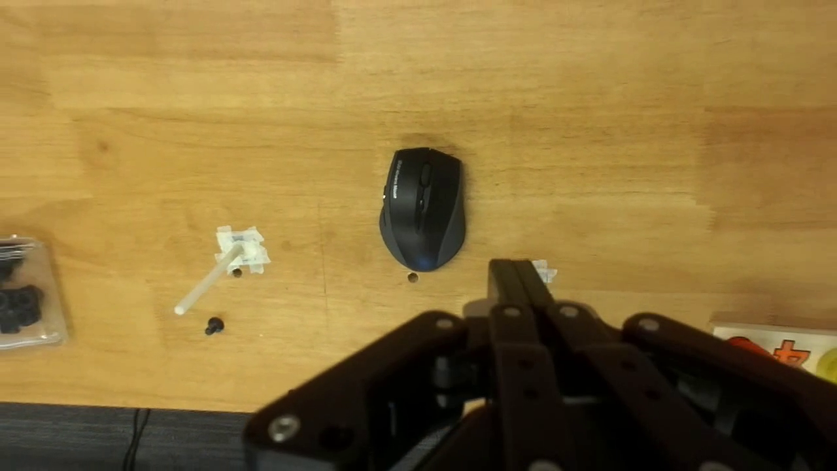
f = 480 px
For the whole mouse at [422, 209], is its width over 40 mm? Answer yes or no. yes
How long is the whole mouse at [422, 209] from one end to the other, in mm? I'd say 102 mm.
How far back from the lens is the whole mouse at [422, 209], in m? Depth: 0.370 m.
